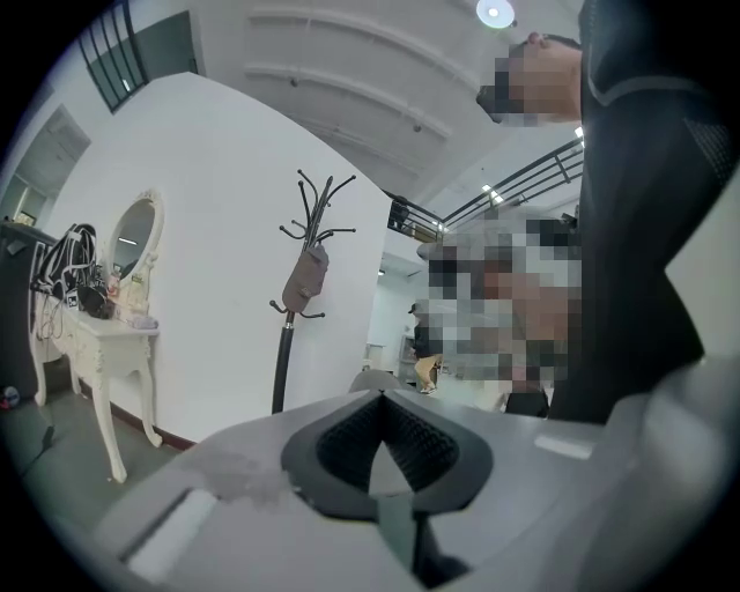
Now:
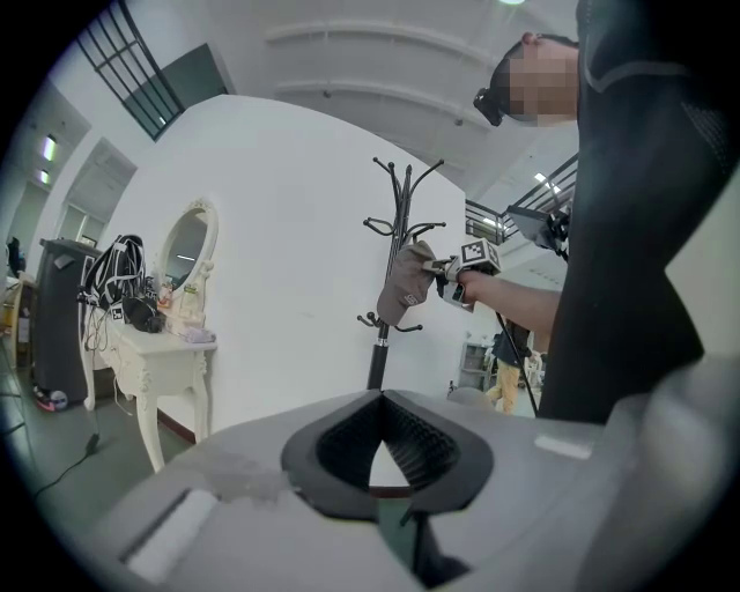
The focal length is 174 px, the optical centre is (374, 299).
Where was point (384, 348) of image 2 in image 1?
[290, 330]
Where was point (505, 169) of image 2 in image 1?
[454, 178]
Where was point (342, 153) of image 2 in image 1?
[284, 155]
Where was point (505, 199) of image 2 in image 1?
[451, 205]
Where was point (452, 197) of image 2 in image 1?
[378, 203]
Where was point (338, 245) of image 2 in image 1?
[267, 242]
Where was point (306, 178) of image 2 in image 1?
[247, 177]
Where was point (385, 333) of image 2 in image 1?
[291, 318]
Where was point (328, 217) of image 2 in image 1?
[261, 216]
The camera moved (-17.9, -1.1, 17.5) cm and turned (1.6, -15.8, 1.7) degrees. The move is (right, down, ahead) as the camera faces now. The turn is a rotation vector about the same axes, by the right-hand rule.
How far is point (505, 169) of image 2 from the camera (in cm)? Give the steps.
Match in image 1: (454, 178)
Lens distortion: too large to triangulate
Estimated depth ≈ 304.1 cm
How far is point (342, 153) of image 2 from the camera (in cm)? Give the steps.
Match in image 1: (284, 155)
Lens distortion: too large to triangulate
Estimated depth ≈ 98.2 cm
